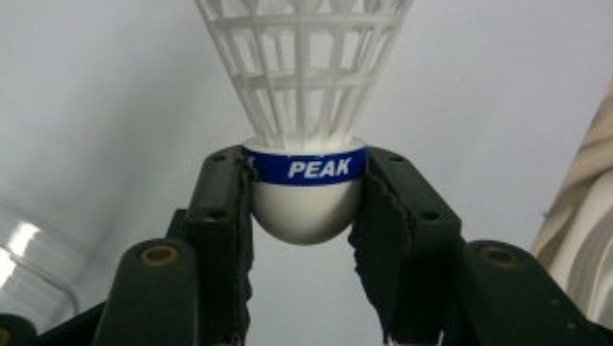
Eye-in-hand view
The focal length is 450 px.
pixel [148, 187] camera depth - 24.3 cm
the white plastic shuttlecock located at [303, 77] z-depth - 8.1 cm
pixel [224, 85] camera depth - 25.7 cm
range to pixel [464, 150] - 27.4 cm
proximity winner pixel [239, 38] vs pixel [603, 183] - pixel [239, 38]
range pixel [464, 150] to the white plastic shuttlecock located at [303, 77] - 21.4 cm
